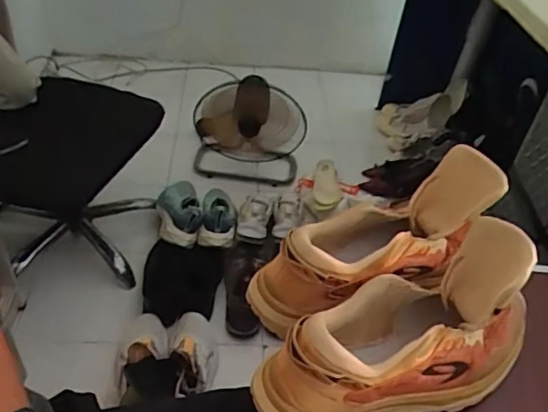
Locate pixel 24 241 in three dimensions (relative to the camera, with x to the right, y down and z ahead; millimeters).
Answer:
(-662, 95, 1376)

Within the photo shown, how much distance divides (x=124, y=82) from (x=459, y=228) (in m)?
1.600

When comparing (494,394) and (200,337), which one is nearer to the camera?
(494,394)

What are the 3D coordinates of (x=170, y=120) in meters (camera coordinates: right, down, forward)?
(-0.359, -0.298, 1.799)

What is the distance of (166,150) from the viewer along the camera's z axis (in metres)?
1.819

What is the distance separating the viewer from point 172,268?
1.439 m

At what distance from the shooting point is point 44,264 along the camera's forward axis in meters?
1.352

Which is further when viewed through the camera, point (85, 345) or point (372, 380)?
point (85, 345)

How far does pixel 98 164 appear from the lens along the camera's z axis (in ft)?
4.928

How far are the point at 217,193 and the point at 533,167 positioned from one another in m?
0.806

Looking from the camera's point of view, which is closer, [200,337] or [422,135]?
[200,337]

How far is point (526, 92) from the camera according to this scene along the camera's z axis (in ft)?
5.457

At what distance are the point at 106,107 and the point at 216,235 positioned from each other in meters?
0.469

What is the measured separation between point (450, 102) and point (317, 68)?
69.5 cm

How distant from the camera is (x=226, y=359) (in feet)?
4.011

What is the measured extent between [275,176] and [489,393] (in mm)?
1276

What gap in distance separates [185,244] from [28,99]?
518 millimetres

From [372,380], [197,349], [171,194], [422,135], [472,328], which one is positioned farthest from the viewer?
[422,135]

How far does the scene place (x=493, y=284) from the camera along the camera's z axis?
45.4cm

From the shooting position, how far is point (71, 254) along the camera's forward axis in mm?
1377

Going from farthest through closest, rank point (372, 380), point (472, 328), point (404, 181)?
point (404, 181)
point (472, 328)
point (372, 380)

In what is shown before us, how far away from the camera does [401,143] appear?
1.920m

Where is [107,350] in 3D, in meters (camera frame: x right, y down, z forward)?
(-0.385, 0.335, 1.197)
